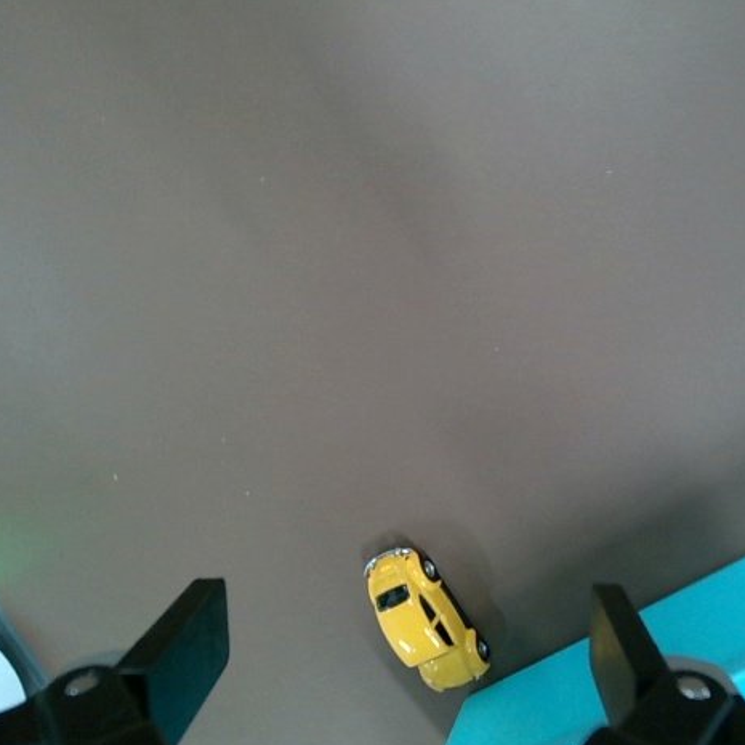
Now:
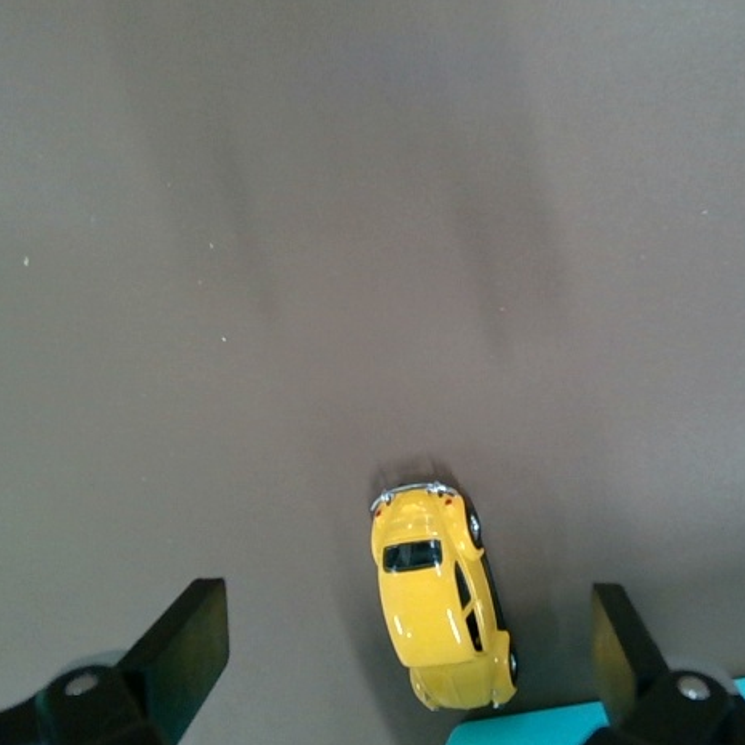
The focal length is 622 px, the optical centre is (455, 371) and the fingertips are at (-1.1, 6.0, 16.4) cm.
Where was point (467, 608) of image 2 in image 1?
[434, 621]
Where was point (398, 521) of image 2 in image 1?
[380, 578]
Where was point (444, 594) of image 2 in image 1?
[417, 616]
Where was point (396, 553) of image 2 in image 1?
[384, 598]
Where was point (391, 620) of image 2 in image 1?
[395, 642]
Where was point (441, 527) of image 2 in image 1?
[406, 575]
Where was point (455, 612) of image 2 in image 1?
[427, 625]
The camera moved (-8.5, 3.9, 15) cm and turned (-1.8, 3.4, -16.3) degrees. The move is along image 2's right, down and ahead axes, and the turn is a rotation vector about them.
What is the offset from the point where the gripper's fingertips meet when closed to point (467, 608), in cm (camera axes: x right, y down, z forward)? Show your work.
In image 1: (434, 621)
Lens distortion: small
Without the rotation = (434, 621) rotated by (1.8, -3.4, 16.3) degrees = (331, 580)
Disparity in x = 331 - 467 = -136 px
Pixels from centre = 331 - 455 = -124 px
Depth = (focal length * move right - pixels from centre * move ahead) / disparity = (622 * (-8.5) - (-124) * 15) / (-136) = (-5287 - (-1860)) / (-136) = -3427 / (-136) = 25.2 cm
Right of the camera = (x - centre x) * depth / focal length = (467 - 455) * 25.2 / 622 = 0.5 cm
Down from the camera = (y - centre y) * depth / focal length = (608 - 371) * 25.2 / 622 = 9.6 cm
Offset = (right, down, depth) - fingertips = (0.5, 9.6, 25.2) - (-1.1, 6.0, 16.4) = (1.6, 3.6, 8.8) cm
Between the fingers? no
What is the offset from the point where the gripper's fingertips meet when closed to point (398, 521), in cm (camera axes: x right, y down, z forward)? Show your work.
In image 1: (380, 578)
Lens distortion: small
Without the rotation = (380, 578) rotated by (1.8, -3.4, 16.3) degrees = (291, 524)
Disparity in x = 291 - 398 = -107 px
Pixels from centre = 291 - 455 = -164 px
Depth = (focal length * move right - pixels from centre * move ahead) / disparity = (622 * (-8.5) - (-164) * 15) / (-107) = (-5287 - (-2460)) / (-107) = -2827 / (-107) = 26.4 cm
Right of the camera = (x - centre x) * depth / focal length = (398 - 455) * 26.4 / 622 = -2.4 cm
Down from the camera = (y - centre y) * depth / focal length = (521 - 371) * 26.4 / 622 = 6.4 cm
Offset = (right, down, depth) - fingertips = (-2.4, 6.4, 26.4) - (-1.1, 6.0, 16.4) = (-1.3, 0.4, 10.0) cm
Between the fingers? no
